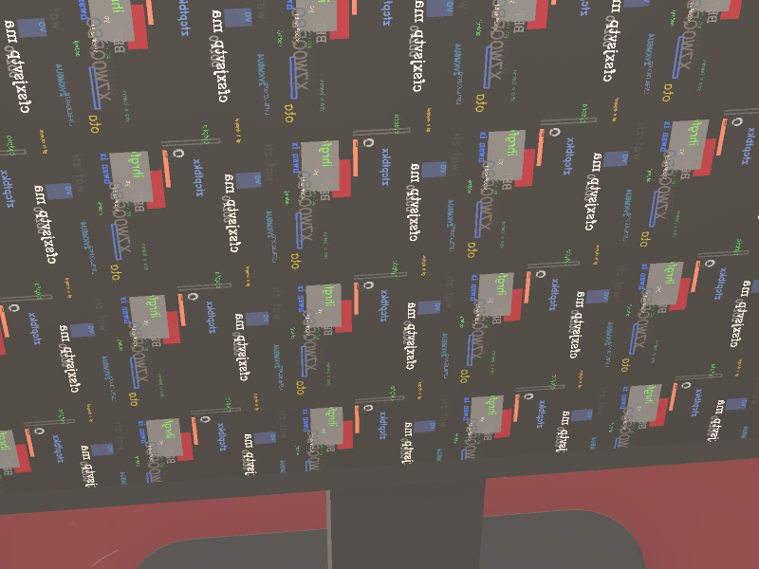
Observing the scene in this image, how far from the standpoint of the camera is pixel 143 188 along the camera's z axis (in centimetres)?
42.5

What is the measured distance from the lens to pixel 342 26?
1.304 feet

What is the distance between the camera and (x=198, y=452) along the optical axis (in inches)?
19.58

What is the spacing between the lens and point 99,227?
0.432 meters

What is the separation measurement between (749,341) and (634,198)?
76 millimetres

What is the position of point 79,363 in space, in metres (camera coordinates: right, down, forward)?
(-0.092, 0.024, 0.466)

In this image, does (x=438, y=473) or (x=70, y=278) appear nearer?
(x=70, y=278)

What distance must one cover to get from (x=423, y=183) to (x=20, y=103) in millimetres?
114

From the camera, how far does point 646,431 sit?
0.513 meters

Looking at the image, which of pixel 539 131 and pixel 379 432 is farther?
pixel 379 432

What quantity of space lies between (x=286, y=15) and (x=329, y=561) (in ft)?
0.835

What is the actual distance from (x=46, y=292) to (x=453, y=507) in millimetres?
176

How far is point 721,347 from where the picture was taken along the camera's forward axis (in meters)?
0.490

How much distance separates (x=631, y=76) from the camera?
41.7 centimetres

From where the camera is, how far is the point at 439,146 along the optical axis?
0.426m

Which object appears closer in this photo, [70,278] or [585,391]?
[70,278]

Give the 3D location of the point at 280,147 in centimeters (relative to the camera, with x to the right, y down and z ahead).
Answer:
(-2.7, -3.8, 42.1)

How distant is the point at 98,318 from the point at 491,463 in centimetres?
14.6

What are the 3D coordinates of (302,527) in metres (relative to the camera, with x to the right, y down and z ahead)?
(-0.034, 0.108, 0.677)

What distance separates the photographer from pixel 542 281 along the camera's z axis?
0.463m

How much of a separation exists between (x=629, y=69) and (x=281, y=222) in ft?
0.352
